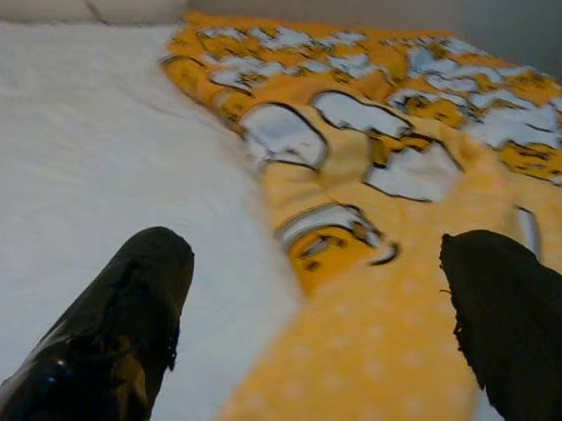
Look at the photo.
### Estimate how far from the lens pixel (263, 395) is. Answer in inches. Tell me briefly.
Measured from the camera, pixel (263, 395) is 10.1 in away.

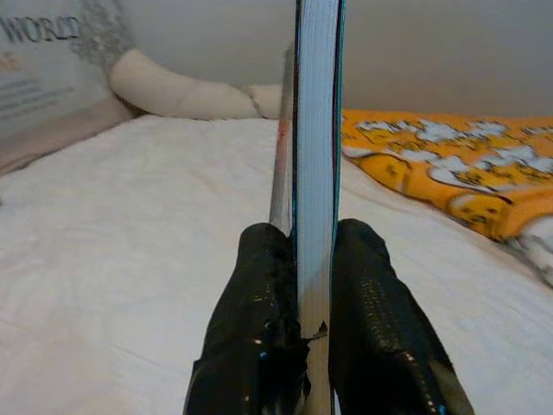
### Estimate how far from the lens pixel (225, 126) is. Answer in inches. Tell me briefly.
Measured from the camera, pixel (225, 126) is 43.7 in away.

